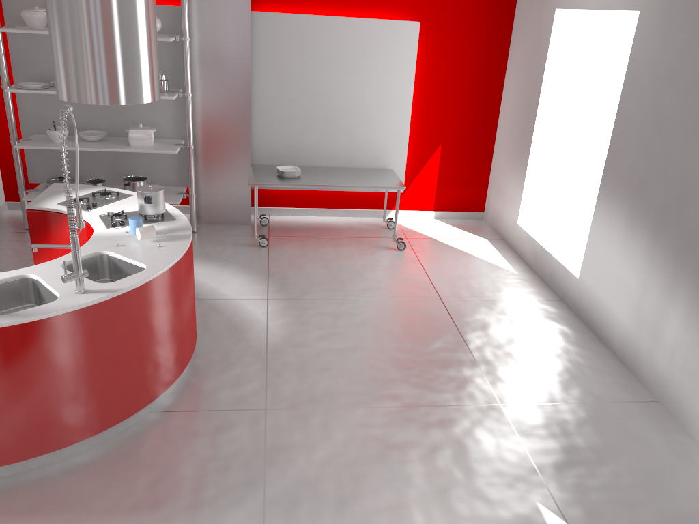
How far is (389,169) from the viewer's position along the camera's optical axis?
21.8ft

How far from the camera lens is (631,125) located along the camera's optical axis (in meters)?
4.40

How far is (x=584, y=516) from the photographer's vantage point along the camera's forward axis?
3.07 m

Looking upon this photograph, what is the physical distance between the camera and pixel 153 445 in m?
3.35

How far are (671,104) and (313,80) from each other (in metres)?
3.49

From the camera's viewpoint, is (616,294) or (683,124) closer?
(683,124)

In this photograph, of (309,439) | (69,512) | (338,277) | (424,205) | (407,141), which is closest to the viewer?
(69,512)

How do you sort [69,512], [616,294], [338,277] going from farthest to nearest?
[338,277] → [616,294] → [69,512]

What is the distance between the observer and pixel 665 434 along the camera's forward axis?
3.73 metres

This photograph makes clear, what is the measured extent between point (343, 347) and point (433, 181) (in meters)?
3.31

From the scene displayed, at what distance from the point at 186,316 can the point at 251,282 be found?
62.0 inches

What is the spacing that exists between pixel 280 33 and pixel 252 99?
71 cm

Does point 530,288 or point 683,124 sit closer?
point 683,124

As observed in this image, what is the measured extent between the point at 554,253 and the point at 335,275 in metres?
2.05

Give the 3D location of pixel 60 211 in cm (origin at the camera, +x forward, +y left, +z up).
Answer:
(422, 201, 35)

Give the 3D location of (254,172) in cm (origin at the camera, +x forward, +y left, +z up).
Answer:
(620, 97, 92)

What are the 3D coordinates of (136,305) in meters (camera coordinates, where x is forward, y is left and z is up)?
(3.26, 1.14, -0.23)

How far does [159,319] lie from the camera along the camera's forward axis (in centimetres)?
346

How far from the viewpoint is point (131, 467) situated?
126 inches

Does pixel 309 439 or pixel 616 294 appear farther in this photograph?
pixel 616 294

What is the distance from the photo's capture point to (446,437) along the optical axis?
3.57 metres

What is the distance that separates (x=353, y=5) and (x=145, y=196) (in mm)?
3469

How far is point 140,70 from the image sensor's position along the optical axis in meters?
3.80
